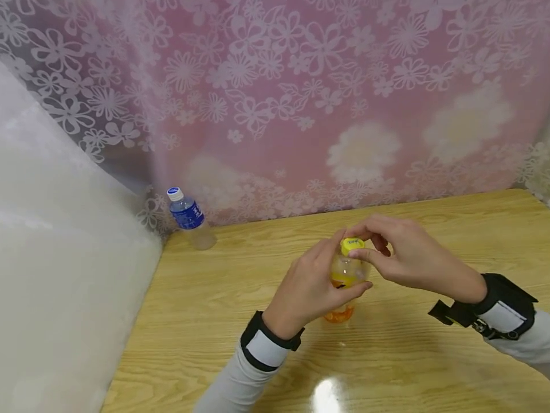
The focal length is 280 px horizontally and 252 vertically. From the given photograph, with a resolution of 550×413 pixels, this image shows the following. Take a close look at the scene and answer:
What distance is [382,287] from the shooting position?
59.4 centimetres

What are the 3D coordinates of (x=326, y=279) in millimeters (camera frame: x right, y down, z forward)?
(71, 110, 373)

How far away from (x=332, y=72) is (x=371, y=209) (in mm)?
413

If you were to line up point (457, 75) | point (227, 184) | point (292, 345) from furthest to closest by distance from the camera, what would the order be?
point (227, 184) → point (457, 75) → point (292, 345)

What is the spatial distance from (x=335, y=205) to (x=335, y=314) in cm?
37.5

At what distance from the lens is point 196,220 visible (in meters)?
0.687

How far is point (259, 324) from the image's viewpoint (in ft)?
1.205

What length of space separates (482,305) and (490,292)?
0.018 m

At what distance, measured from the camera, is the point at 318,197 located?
747mm

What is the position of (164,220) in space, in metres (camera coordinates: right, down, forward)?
(-0.309, 0.042, 0.783)

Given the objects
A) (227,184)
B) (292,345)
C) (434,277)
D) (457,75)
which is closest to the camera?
(434,277)

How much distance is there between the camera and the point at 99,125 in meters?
0.528

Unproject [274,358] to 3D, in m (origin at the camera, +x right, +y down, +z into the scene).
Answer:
(0.000, 0.216, 0.354)

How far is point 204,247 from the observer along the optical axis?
0.767 meters

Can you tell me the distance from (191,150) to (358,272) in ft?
1.459

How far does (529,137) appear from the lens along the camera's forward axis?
0.616m

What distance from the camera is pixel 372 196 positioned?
2.443 ft

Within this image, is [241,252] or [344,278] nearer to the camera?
[344,278]

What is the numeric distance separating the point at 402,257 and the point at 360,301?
0.991ft

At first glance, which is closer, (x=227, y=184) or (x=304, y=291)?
(x=304, y=291)

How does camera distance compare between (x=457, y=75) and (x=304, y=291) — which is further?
(x=457, y=75)

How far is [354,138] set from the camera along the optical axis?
619 mm

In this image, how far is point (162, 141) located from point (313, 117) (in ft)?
1.032
